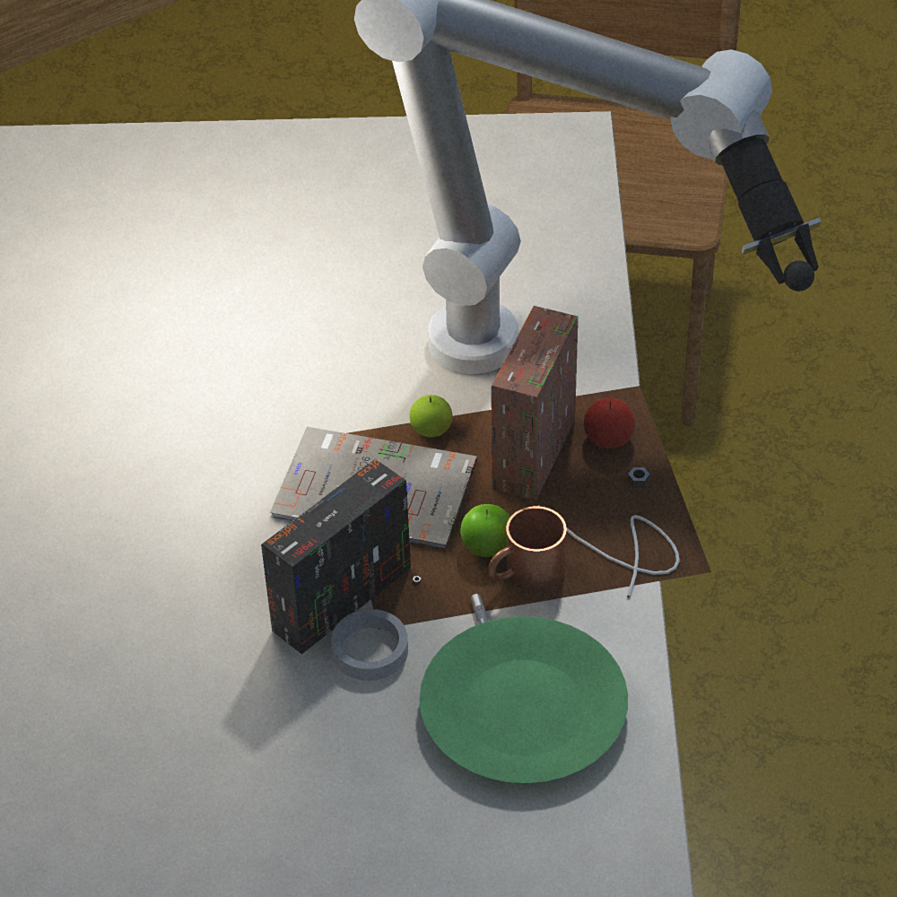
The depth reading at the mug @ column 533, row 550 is 2.80 m.
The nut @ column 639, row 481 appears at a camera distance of 2.97 m.
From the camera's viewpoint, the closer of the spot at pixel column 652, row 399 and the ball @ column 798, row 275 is the ball @ column 798, row 275.
